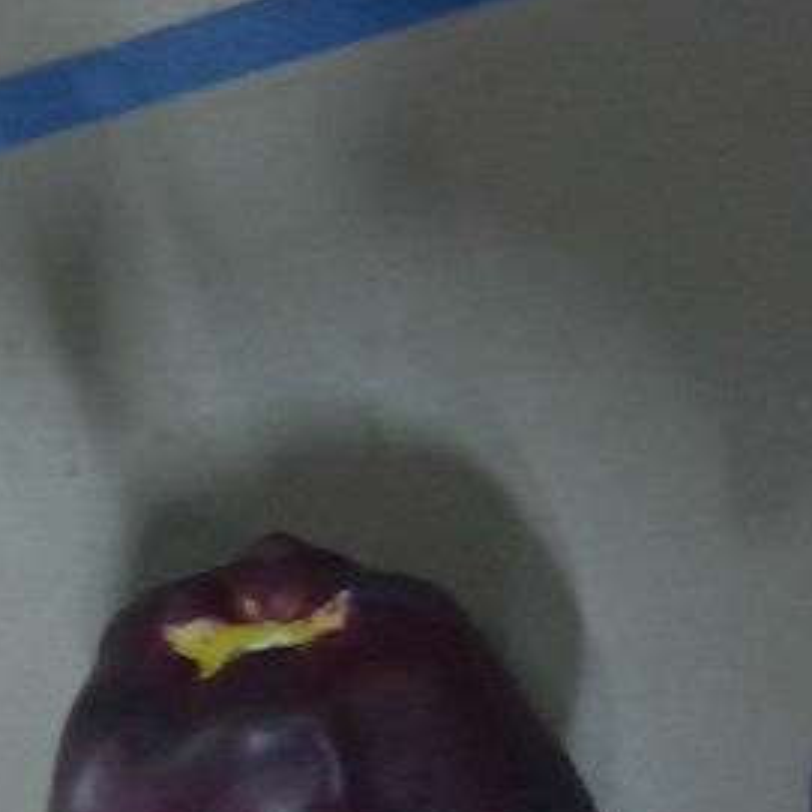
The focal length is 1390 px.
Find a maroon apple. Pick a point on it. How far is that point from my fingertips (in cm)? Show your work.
Where the fingertips would meet: at (379, 785), depth: about 16.0 cm
Maroon apple: at (313, 798), depth: about 16.3 cm
Forward = object depth - fingertip depth = 16.3 - 16.0 = 0.3 cm
Right of the fingertips: about -0.8 cm
Down from the fingertips: about 0.3 cm
Straight-line distance = sqrt(forward^2 + right^2 + down^2) = sqrt(0.3^2 + (-0.8)^2 + 0.3^2) = 0.9 cm
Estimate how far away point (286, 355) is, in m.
0.20
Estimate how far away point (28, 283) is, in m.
0.20
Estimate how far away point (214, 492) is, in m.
0.21
